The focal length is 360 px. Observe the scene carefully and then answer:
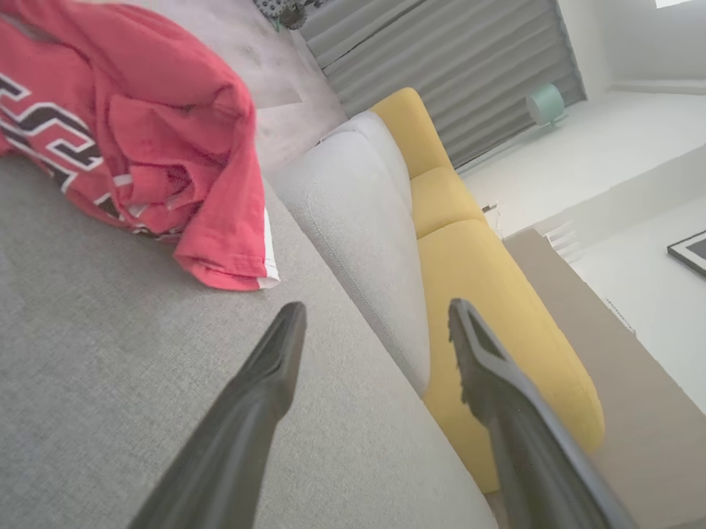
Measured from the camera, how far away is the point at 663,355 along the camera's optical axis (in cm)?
119.7

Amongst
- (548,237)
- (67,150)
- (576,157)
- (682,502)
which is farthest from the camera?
(576,157)

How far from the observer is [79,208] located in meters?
0.219

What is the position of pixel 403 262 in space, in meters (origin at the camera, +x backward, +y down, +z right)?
(-0.991, -0.005, 0.140)

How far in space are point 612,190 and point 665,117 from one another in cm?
90.1

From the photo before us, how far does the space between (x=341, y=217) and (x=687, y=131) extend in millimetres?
2315

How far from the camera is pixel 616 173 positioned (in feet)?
6.220

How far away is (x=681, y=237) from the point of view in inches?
63.58

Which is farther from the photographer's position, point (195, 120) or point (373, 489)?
point (373, 489)

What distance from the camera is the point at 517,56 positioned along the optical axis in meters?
3.231

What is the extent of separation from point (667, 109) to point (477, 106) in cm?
156.8

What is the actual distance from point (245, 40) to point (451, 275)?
1.533m

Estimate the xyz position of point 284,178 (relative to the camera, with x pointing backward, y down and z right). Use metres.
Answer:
(-0.792, -0.184, -0.145)

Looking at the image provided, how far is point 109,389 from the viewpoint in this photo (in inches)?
7.41

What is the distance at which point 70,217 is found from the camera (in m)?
0.212

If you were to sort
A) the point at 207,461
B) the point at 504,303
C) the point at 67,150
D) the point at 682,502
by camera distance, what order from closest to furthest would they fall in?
the point at 207,461 → the point at 67,150 → the point at 682,502 → the point at 504,303

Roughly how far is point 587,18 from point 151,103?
13.395ft

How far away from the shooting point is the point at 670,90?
2403 mm

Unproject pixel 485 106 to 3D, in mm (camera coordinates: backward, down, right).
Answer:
(-3419, -1521, 1267)

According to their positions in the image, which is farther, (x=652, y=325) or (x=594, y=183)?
(x=594, y=183)

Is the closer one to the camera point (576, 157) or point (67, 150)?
point (67, 150)

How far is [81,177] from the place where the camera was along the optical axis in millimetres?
195

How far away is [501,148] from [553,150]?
0.746 meters
